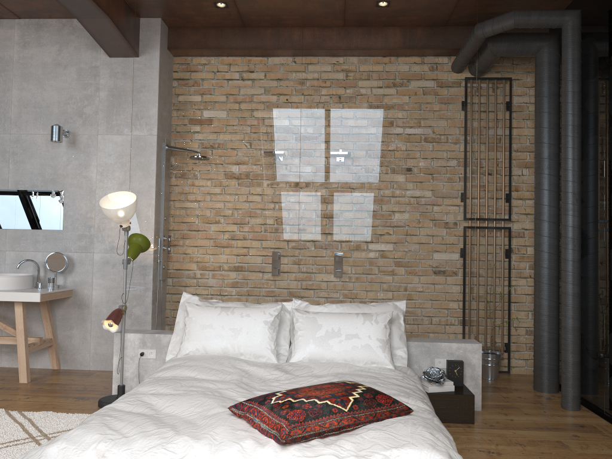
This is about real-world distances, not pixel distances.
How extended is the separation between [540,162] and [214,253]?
2902 mm

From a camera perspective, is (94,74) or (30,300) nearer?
(30,300)

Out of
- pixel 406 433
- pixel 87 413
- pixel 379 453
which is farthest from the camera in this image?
pixel 87 413

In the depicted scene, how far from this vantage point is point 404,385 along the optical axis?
3.19 meters

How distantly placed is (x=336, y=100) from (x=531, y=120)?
2.21 meters

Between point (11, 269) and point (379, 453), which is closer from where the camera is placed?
point (379, 453)

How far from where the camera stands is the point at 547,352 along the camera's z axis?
4.50m

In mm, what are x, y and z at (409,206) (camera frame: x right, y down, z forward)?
(831, -184, 4248)

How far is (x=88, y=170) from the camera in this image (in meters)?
5.06

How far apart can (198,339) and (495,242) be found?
3.05 meters

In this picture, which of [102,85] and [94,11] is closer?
[94,11]

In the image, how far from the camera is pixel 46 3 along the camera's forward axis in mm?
4811

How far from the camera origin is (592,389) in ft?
13.4

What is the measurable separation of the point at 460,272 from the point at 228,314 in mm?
1852

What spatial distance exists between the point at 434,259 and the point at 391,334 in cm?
77

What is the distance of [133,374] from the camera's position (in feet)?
13.5

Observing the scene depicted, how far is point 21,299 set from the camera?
4.47 metres

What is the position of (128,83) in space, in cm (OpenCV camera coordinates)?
(-170, -140, 507)

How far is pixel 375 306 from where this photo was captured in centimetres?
395

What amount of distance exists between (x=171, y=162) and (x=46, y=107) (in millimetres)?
1695

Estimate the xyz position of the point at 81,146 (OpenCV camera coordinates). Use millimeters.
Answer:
(-2149, -799, 5076)

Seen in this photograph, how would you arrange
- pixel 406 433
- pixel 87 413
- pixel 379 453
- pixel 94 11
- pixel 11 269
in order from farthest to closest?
pixel 11 269
pixel 94 11
pixel 87 413
pixel 406 433
pixel 379 453

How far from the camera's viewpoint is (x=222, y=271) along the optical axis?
4316 millimetres
